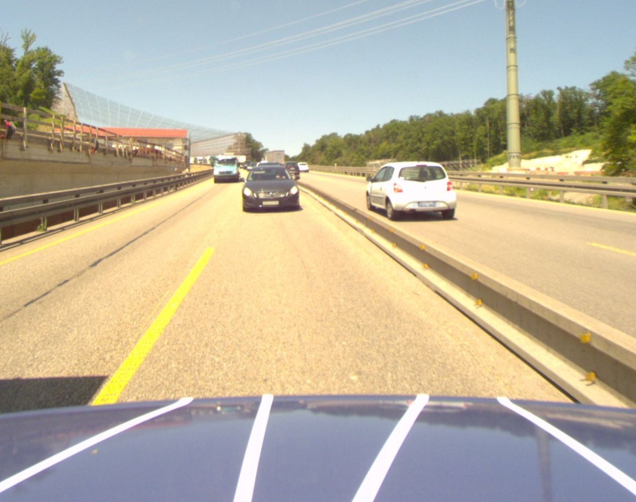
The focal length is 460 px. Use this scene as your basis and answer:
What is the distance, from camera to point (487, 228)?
11.3 m

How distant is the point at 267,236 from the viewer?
10.4 metres

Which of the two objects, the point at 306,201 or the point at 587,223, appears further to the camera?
the point at 306,201

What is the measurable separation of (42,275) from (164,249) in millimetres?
2479

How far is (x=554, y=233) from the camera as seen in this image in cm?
1042

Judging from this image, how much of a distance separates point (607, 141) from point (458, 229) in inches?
3190

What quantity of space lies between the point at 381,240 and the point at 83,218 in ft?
37.4

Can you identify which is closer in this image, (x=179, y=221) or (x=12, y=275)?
(x=12, y=275)

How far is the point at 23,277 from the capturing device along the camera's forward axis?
691 cm

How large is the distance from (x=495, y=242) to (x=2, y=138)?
56.4 feet

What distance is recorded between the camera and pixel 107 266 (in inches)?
298

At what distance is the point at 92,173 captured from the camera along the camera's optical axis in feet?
93.4

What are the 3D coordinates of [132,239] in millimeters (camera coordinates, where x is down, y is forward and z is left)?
(-254, 10163, 4309)

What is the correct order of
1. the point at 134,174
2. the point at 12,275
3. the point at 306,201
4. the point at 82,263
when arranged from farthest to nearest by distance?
the point at 134,174, the point at 306,201, the point at 82,263, the point at 12,275

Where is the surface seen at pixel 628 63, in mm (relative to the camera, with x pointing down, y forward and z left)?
(-28756, 71108, -46164)

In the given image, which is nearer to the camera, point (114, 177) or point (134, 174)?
point (114, 177)

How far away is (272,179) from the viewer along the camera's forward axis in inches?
674

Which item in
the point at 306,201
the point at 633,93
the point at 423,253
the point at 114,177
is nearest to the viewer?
the point at 423,253

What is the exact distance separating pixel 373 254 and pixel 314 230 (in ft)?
10.1

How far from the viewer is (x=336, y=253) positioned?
27.7 ft

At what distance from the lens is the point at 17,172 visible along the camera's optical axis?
61.4 ft

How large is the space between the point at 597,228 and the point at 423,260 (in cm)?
703

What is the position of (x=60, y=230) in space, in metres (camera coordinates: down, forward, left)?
(-0.53, 11.83, 7.09)
